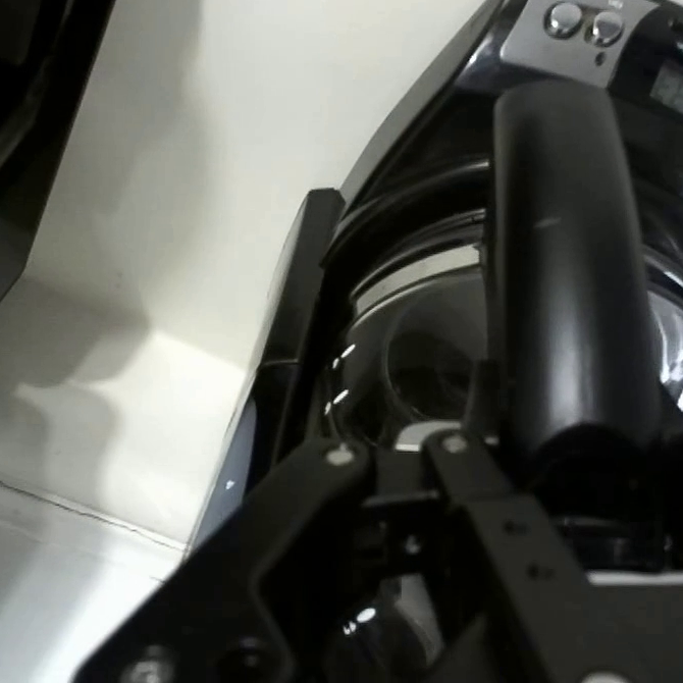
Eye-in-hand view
- At a 2 cm opening, is the black handle at (565, 273) too wide for the gripper fingers?
- Yes
- The small display at (678, 90) stays put; if you carried the black handle at (565, 273) there, would you move it right or left across the image?
- Right
- If the black handle at (565, 273) were pushed to the small display at (678, 90), would it move closer to the viewer or farther from the viewer?
- Farther
- vertically in the picture, does the small display at (678, 90) go down or up to reach the black handle at (565, 273)?
- Down
